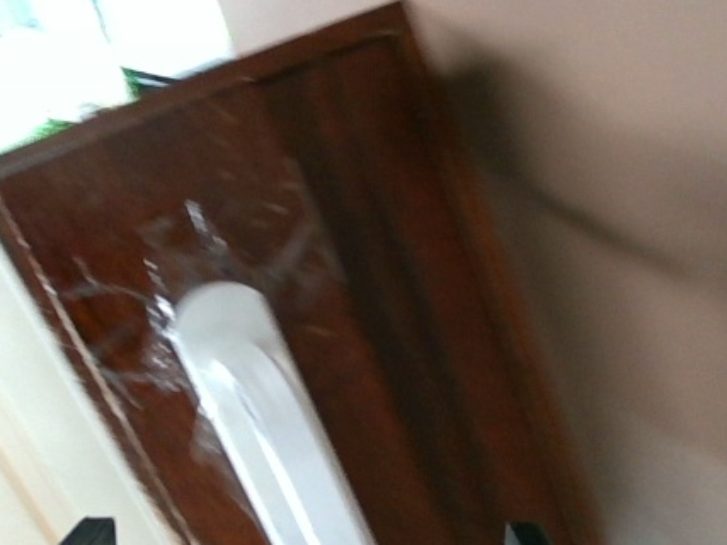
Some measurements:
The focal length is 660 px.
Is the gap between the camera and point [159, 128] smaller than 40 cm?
yep
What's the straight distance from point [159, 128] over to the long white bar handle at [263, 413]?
12.8 cm
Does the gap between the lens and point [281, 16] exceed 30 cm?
yep
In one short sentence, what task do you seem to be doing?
You seem to be reaching for the long white handle-like bar on the dark wooden panel, perhaps to pull it open.
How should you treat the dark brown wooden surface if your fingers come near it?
Gently, to avoid scratching it
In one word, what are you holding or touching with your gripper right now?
Nothing
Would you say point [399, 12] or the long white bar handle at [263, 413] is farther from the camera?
point [399, 12]
